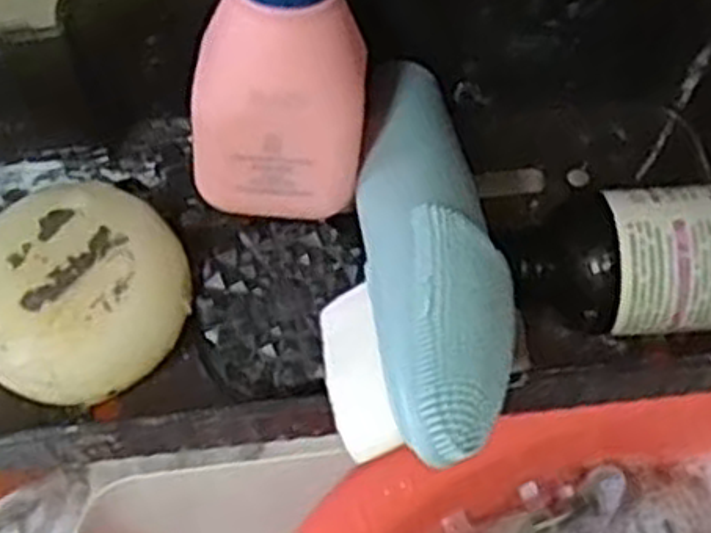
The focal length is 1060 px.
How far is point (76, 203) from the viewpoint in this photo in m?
0.292

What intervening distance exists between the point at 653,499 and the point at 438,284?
0.569 ft

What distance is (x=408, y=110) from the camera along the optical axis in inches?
11.72

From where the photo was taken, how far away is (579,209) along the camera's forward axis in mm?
293

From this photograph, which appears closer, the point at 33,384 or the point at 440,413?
the point at 440,413

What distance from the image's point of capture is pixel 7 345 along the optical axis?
277mm

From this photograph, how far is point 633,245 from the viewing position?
0.276m

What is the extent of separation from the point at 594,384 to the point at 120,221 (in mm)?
137

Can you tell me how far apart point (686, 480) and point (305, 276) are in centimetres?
18.0

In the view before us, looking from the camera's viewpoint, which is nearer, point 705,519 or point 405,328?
point 405,328

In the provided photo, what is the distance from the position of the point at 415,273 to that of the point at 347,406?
3.7 cm

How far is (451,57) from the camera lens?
314mm

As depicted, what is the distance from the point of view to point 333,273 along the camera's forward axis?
0.946 feet

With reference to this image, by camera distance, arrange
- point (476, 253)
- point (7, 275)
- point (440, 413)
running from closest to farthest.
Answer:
point (440, 413) → point (476, 253) → point (7, 275)

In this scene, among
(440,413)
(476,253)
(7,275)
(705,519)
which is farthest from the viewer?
(705,519)

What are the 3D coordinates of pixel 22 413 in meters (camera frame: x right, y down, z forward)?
(-0.093, 0.041, 0.293)

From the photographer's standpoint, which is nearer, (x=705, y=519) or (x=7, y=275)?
(x=7, y=275)

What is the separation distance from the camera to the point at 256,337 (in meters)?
0.281

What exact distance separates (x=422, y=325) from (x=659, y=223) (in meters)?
0.079

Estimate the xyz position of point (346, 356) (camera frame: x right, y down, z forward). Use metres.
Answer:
(-0.002, 0.022, 0.262)

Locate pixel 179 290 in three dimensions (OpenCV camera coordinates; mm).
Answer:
(-49, 7, 292)

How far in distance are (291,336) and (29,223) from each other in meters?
0.079

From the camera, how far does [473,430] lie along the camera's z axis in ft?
0.769
